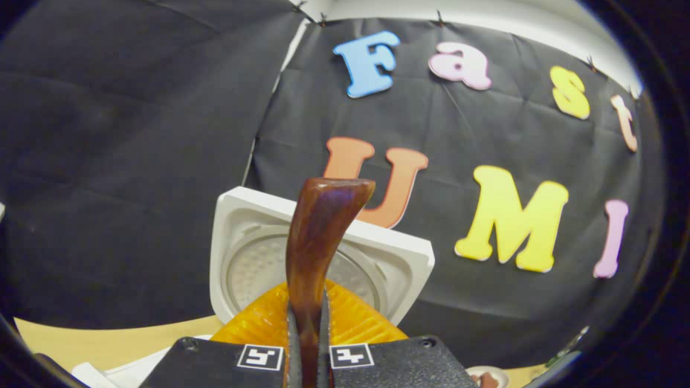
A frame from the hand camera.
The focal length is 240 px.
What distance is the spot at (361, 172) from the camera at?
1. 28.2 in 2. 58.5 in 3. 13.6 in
1. 28.2 in
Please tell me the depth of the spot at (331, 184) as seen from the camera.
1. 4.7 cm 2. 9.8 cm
2. 9.8 cm
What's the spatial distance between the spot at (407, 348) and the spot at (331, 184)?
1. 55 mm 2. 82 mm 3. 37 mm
2. 82 mm
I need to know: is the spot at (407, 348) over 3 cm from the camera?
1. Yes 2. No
1. Yes
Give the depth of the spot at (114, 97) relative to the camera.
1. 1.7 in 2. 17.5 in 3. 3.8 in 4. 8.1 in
2. 17.5 in
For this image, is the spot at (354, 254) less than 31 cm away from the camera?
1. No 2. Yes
2. Yes
